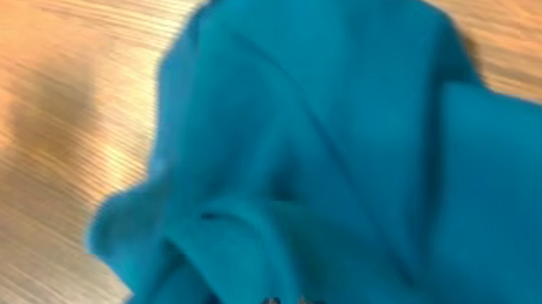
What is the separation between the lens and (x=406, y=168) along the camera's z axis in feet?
0.718

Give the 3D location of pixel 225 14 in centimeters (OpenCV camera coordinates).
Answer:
(-2.2, -6.6, 25.8)

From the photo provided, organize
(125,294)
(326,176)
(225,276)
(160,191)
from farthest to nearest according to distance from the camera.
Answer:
(125,294) → (160,191) → (326,176) → (225,276)

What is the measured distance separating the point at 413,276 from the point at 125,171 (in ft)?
0.598

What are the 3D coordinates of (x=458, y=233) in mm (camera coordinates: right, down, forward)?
(78, 34, 221)

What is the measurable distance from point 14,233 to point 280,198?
0.689 ft

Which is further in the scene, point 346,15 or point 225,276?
point 346,15

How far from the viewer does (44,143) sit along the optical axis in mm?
355

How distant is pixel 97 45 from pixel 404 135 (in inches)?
8.79

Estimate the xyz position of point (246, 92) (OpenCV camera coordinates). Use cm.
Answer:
(-1.0, -2.7, 24.5)

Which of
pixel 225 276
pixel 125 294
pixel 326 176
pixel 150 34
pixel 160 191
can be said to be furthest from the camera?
pixel 150 34

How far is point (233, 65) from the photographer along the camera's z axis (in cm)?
25.0

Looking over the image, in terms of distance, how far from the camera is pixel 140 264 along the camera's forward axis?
0.234 m

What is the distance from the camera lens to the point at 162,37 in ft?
1.093

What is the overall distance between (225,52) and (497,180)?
0.133 metres

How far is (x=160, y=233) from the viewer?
9.01 inches

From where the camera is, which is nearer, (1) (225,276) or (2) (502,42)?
(1) (225,276)

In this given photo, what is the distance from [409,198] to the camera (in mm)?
218

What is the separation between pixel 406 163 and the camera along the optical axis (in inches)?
8.62

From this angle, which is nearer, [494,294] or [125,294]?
[494,294]

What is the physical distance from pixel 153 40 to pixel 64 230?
0.416 ft

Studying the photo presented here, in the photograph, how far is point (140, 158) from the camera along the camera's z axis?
0.321 m

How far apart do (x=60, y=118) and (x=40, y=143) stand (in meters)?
0.021
